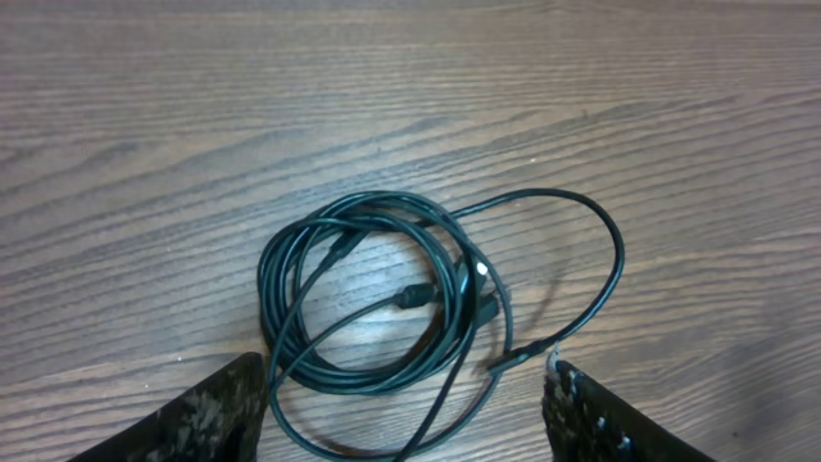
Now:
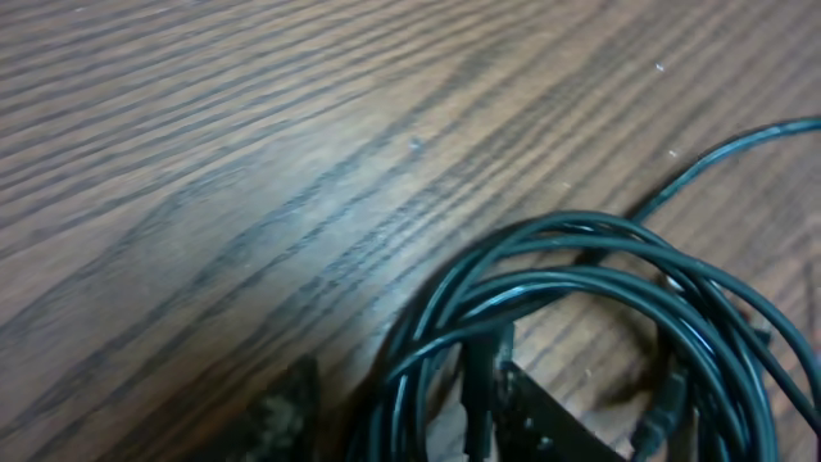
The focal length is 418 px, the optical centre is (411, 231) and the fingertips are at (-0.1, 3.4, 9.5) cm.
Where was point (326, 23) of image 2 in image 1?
[360, 83]
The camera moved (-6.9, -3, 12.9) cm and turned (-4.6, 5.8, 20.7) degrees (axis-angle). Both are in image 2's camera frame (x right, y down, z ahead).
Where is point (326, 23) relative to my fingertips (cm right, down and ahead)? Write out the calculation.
In image 1: (360, 83)
Lens distortion: small
Without the rotation = (360, 83) rotated by (4.6, -5.8, -20.7) degrees = (257, 78)
Shift in x = 257 − 326 = -69 px
Pixels from centre = 257 − 411 = -154 px
Depth = (focal length × move right − pixels from centre × move ahead) / shift = (418 × (-6.9) − (-154) × 12.9) / (-69) = (-2884.2 − (-1986.6)) / (-69) = -897.6 / (-69) = 13.0 cm
Right of the camera = (x − centre x) × depth / focal length = (326 − 411) × 13.0 / 418 = -2.6 cm
Down from the camera = (y − centre y) × depth / focal length = (23 − 231) × 13.0 / 418 = -6.5 cm
Offset = (right, down, depth) − fingertips = (-2.6, -6.5, 13.0) − (-0.1, 3.4, 9.5) = (-2.5, -9.9, 3.5) cm
Between the fingers? no
